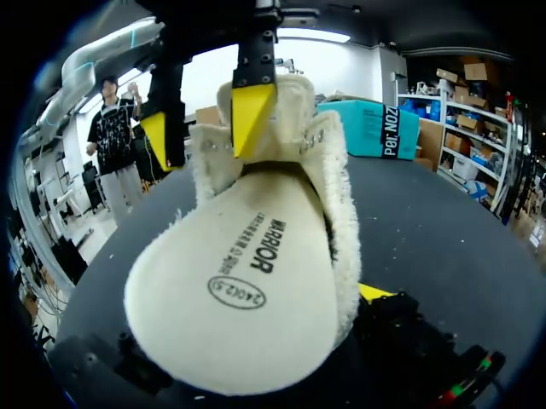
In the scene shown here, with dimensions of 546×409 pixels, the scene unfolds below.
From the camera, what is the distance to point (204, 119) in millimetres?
1472

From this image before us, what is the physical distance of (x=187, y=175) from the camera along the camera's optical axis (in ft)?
1.15

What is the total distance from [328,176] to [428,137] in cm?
228.3

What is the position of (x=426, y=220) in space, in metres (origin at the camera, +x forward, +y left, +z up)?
(0.169, -0.175, -0.003)

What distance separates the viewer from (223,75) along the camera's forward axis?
7.158 ft

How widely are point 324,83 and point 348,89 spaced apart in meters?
0.50

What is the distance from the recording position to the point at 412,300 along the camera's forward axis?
0.06m

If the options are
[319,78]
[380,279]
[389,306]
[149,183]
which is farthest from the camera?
[319,78]

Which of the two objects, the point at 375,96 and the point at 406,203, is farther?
the point at 375,96

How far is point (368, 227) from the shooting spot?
0.546 feet

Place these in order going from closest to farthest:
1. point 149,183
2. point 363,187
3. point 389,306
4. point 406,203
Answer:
1. point 389,306
2. point 406,203
3. point 363,187
4. point 149,183

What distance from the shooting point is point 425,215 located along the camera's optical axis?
7.04 inches

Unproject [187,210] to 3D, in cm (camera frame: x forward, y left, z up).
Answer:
(21.3, 12.9, 0.9)

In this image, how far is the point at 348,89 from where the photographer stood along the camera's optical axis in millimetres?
2658

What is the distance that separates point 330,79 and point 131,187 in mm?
3516

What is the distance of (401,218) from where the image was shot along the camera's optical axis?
0.17m

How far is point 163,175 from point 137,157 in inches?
19.91

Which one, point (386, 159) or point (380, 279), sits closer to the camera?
point (380, 279)

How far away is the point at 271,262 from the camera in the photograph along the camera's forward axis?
0.07 m

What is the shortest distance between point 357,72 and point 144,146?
12.688ft

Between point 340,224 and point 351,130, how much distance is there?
16.13 inches

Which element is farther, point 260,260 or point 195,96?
point 195,96

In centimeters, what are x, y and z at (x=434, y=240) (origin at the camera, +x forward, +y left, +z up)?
(13.8, -15.7, -2.4)
